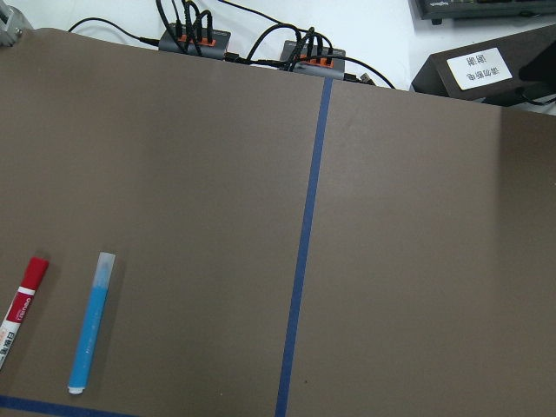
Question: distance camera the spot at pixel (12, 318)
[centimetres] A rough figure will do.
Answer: 38 centimetres.

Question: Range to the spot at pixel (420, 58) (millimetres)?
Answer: 625 millimetres.

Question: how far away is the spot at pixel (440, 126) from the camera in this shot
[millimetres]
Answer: 478 millimetres.

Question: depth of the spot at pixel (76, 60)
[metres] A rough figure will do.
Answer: 0.47 metres.

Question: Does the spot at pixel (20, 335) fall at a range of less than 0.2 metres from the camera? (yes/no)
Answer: No.

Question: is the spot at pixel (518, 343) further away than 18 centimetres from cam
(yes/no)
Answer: Yes.

